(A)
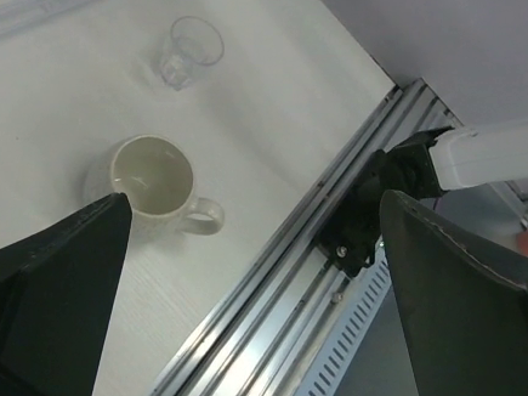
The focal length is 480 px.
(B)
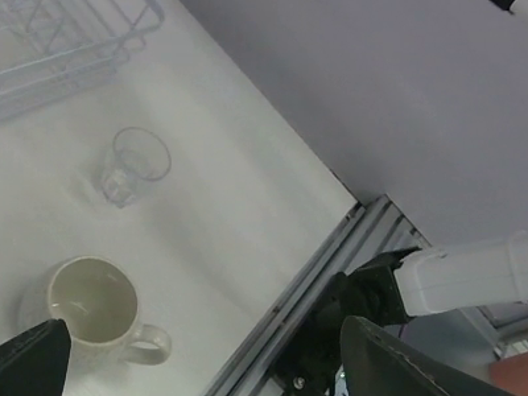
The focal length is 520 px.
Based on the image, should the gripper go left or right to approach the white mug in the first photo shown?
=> left
